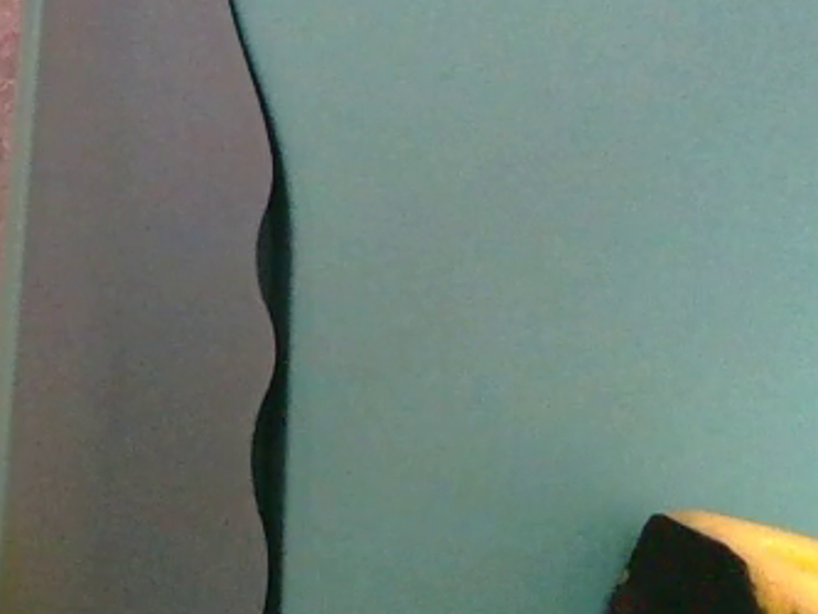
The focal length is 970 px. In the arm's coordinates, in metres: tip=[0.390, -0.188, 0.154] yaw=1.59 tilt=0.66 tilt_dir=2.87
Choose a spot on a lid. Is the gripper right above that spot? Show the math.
Lid: pixel (617, 155)
Going straight down, the gripper lands at: (297, 561)
Gap right in the image: about 0.030 m
Gap up in the image: about 0.038 m
Image right, in the arm's axes = (cos(yaw), sin(yaw)) = (cos(1.59), sin(1.59)) = (-0.019, 1.000)
Image up, in the arm's axes = (-sin(yaw), cos(yaw)) = (-1.000, -0.019)
Move = gap right * image right + gap up * image up = 0.030 * (-0.019, 1.000) + 0.038 * (-1.000, -0.019) = (-0.039, 0.029) m
Goal = tip + move = (0.390, -0.188) + (-0.039, 0.029) = (0.351, -0.159) m
Distance to move = sqrt((-0.039)^2 + 0.029^2) = 0.049 m
Lined up (within 0.02 m)? 0.049 >= 0.02, so no
